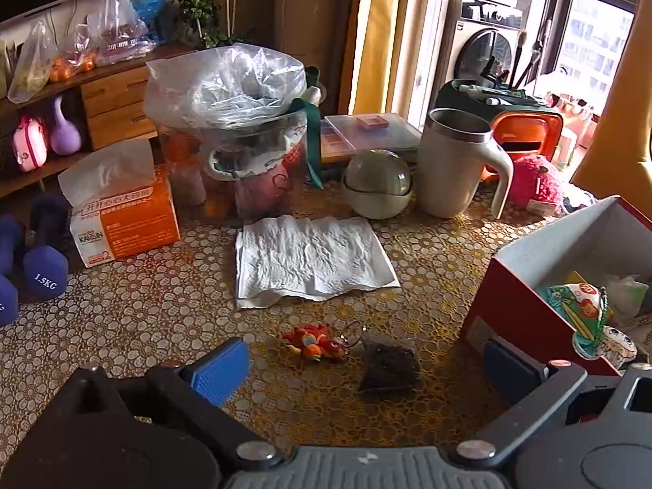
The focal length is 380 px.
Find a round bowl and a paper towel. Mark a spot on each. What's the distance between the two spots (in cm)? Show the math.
Round bowl: at (371, 205), depth ≈ 45.7 cm
Paper towel: at (321, 259), depth ≈ 42.3 cm
Gap across the image ≈ 8.7 cm
Depth gap = 45.7 - 42.3 = 3.4 cm
Distance = sqrt(gap across the image^2 + depth gap^2) = sqrt(8.7^2 + 3.4^2) = 9.3 cm
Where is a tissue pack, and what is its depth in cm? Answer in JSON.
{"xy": [135, 221], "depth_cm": 36.2}
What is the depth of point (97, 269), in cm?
36.7
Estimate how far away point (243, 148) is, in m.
0.412
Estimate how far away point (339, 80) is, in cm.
154.6
